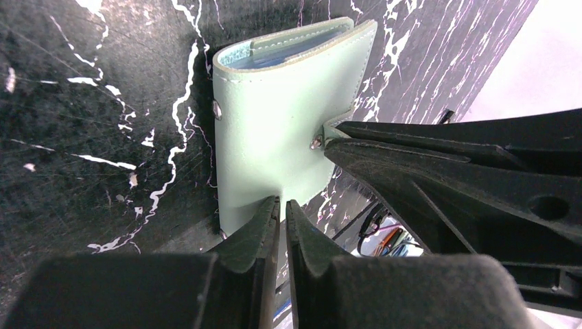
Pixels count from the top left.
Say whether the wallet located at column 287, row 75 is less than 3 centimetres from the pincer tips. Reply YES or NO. NO
